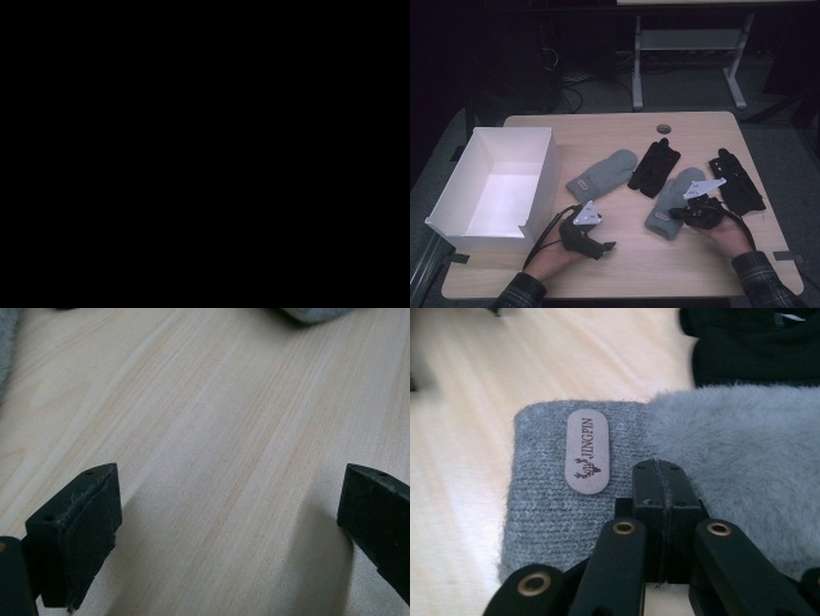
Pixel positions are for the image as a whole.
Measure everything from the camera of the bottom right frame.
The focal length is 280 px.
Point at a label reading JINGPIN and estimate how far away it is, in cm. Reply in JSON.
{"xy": [587, 450], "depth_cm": 12.3}
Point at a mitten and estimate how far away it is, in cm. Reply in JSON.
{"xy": [765, 475], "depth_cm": 10.9}
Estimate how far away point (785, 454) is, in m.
0.114
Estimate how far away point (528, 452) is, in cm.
13.9
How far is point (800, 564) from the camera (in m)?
0.093
